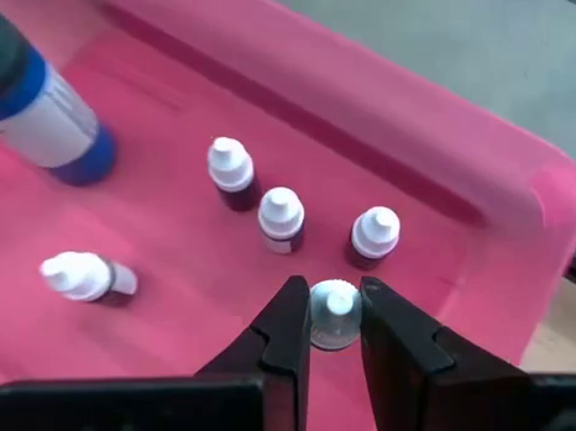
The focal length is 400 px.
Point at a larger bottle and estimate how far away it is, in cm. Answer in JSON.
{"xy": [14, 87], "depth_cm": 13.0}
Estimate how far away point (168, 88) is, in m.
0.210
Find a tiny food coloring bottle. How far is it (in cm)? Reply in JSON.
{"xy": [333, 310], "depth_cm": 9.2}
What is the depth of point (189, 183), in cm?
19.4
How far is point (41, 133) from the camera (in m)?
0.150
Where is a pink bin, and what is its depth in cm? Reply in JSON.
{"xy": [514, 184], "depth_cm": 14.1}
